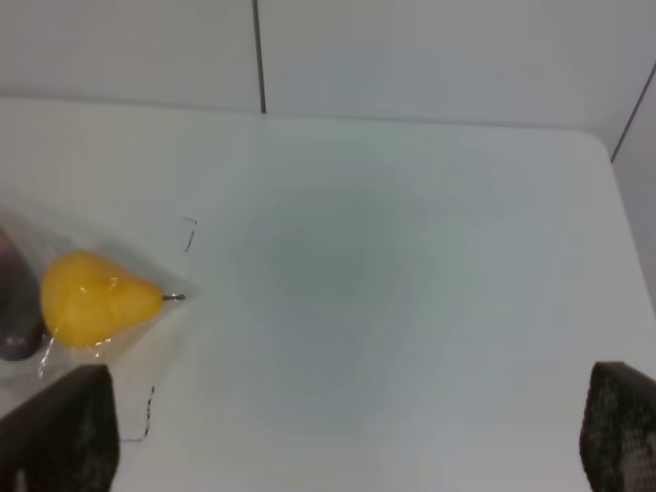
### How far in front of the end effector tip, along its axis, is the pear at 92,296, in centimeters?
Approx. 32.2 centimeters.

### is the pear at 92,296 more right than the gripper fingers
no

